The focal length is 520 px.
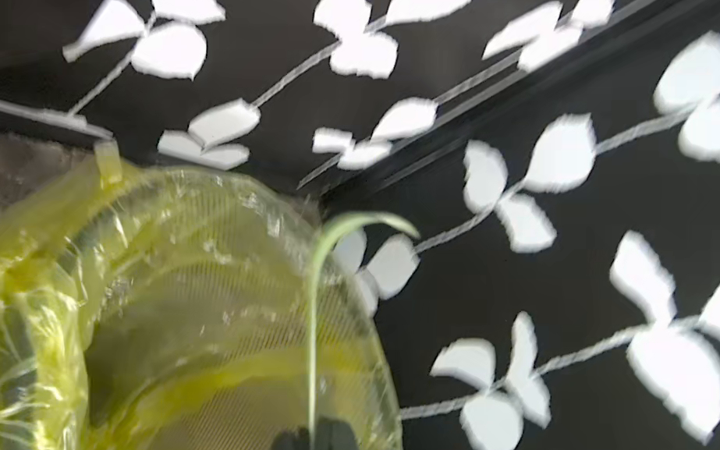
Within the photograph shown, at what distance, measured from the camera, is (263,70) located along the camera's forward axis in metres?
0.567

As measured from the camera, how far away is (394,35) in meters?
0.575

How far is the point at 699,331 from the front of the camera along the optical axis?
63.3 centimetres

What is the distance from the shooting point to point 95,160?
0.267 metres

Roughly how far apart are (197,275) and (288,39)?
276 millimetres

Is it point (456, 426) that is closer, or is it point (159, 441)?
point (159, 441)

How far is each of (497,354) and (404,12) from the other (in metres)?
0.447

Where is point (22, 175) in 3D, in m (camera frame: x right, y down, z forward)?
(-0.329, -0.044, 0.474)

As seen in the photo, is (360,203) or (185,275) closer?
(185,275)

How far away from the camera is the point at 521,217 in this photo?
75.4 centimetres

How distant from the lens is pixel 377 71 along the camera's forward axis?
2.069 feet

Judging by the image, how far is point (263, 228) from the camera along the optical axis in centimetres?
33.2

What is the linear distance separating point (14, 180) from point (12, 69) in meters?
0.101

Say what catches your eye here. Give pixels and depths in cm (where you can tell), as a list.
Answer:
- thin pale green sticky note (313, 333)
- yellow-lined bin (131, 349): 40.6 cm

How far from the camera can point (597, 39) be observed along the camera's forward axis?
687mm

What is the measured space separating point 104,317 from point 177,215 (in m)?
0.147

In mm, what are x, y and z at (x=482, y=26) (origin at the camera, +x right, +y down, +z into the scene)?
(140, -218, 609)

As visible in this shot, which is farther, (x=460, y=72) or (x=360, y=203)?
(x=360, y=203)
